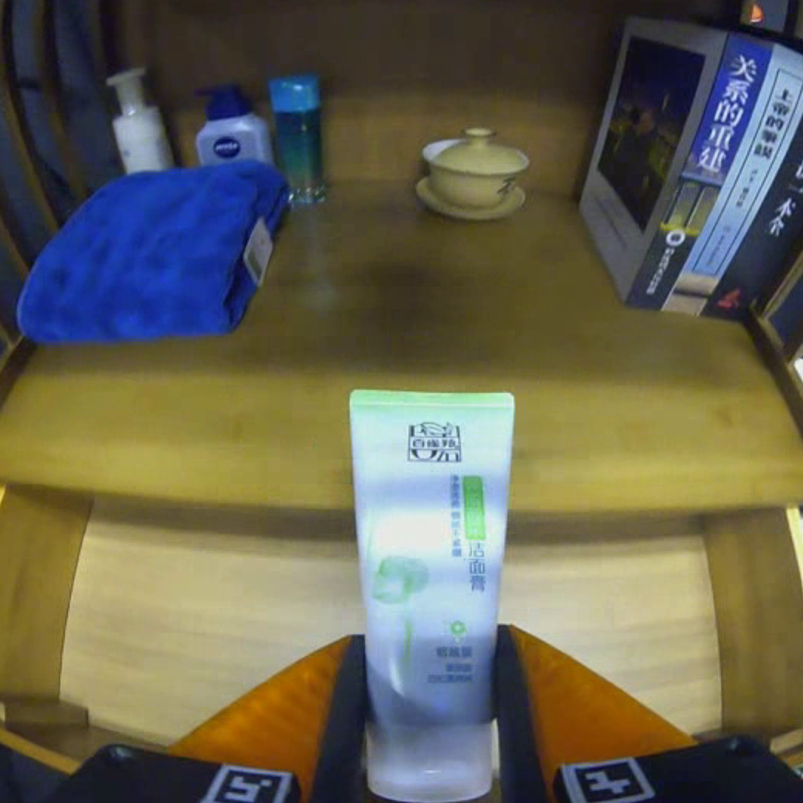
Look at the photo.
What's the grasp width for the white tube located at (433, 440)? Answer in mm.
35 mm
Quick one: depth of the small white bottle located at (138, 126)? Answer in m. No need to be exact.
0.32 m
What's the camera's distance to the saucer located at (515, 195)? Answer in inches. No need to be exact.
16 in
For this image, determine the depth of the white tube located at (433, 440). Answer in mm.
129 mm
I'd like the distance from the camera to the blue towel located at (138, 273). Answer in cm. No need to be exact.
29 cm
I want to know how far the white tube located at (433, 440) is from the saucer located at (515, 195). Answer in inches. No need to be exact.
16 in
